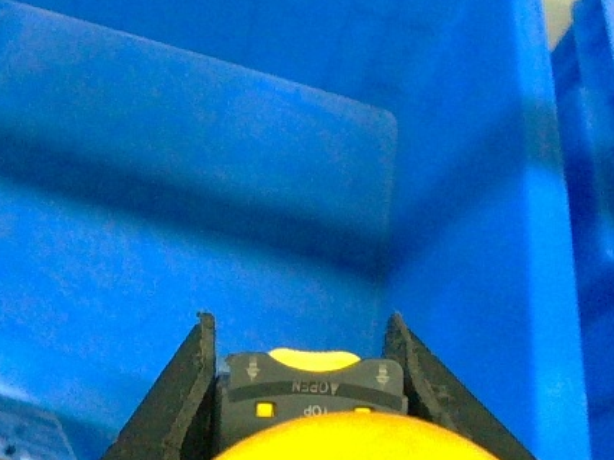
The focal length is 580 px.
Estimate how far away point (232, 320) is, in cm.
33.5
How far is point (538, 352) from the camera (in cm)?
17.3
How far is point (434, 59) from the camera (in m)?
0.384
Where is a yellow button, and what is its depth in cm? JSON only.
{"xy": [265, 410], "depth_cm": 8.6}
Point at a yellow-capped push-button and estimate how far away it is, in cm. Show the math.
Pixel: (316, 362)
Opposite edges: (274, 358), (356, 362)
Apparent size = √((356 - 274)² + (362 - 358)²) = 82 px
True size ≈ 1.3 cm
Distance = focal length · true size / apparent size = 580 · 1.3 / 82 = 9.2 cm
